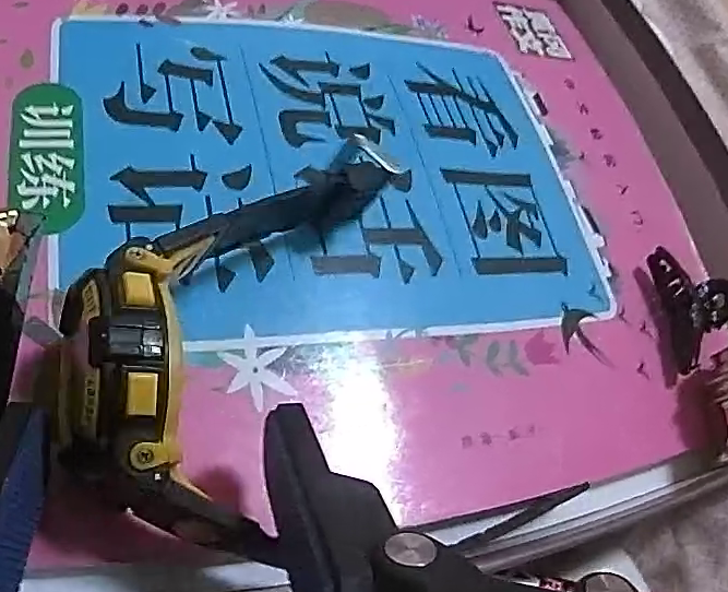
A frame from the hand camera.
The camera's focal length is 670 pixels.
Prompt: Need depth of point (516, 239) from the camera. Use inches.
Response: Its depth is about 8.1 in.

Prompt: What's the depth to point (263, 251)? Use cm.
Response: It's 16.9 cm away.

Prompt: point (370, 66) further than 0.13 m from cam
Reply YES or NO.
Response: YES

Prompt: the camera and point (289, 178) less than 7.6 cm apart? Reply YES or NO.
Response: NO

